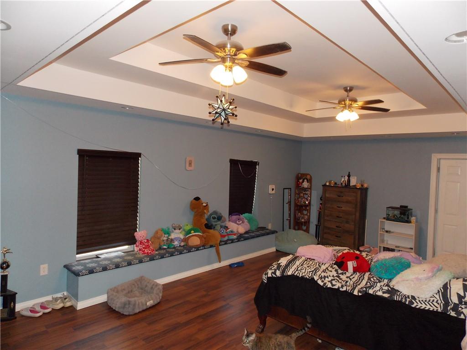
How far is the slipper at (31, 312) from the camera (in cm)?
349.8
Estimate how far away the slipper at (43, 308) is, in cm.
358.3
